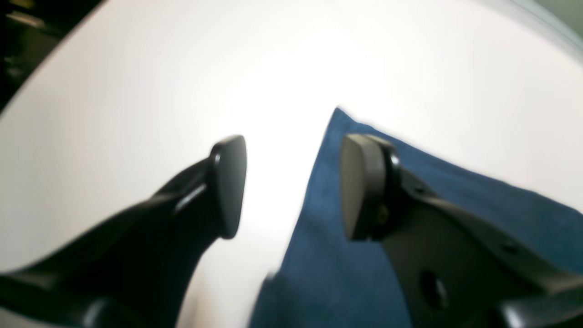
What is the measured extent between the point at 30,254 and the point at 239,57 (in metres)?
0.28

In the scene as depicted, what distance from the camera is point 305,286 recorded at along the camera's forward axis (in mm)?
217

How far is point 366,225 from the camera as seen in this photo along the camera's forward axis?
3.48 inches

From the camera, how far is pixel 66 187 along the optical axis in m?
0.23

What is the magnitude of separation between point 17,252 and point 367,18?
48.3 cm

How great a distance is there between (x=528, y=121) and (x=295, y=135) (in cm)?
30.9

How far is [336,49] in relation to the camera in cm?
33.9

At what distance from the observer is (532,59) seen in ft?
1.23

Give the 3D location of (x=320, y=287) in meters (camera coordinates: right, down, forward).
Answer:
(0.021, 0.107, 0.218)

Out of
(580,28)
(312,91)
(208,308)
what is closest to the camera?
(208,308)

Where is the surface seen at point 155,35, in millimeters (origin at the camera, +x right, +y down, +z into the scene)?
(-174, -163, 305)

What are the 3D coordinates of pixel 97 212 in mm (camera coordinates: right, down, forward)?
(-179, 42, 221)

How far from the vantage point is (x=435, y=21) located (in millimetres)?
390

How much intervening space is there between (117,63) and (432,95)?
1.266ft

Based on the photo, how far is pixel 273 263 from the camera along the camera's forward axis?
223mm

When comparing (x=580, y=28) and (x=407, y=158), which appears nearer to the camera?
(x=407, y=158)

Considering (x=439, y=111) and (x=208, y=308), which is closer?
(x=208, y=308)

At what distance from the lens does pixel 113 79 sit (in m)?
0.27

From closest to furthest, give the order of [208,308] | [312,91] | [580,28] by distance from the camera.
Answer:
1. [208,308]
2. [312,91]
3. [580,28]

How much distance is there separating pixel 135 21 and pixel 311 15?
23.4 cm

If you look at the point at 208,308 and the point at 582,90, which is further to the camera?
the point at 582,90

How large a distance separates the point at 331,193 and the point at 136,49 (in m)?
0.28

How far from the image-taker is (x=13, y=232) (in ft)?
0.68
